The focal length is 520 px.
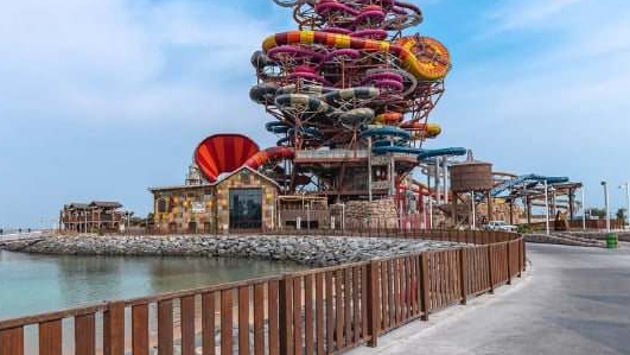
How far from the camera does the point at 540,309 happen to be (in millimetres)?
8960

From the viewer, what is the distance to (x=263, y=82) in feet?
217

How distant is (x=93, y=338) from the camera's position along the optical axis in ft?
12.2

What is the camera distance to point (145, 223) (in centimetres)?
7153

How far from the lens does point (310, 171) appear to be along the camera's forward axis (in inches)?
2495

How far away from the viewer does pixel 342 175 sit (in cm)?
5883

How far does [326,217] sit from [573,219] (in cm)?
2843

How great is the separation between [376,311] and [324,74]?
64257mm

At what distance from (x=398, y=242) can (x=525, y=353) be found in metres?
28.5

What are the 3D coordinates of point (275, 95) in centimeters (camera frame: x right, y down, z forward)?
(-465, -994, 6242)

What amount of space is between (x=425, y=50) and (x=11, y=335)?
243 feet

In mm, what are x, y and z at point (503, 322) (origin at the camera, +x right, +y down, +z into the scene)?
(2941, 2249, 7913)

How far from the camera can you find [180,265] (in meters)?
41.7

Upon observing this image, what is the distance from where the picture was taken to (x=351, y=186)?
59585 millimetres

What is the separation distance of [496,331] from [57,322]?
5.83 metres

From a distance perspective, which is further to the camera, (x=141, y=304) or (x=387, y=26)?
(x=387, y=26)

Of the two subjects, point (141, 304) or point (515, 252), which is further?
point (515, 252)

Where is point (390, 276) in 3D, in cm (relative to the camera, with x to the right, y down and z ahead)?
(106, 136, 716)

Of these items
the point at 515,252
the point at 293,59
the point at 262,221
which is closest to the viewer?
the point at 515,252

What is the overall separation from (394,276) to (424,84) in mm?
69337

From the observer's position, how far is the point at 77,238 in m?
62.1

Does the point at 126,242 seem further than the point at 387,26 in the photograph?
No

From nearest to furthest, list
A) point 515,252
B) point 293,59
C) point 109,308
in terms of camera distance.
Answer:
1. point 109,308
2. point 515,252
3. point 293,59
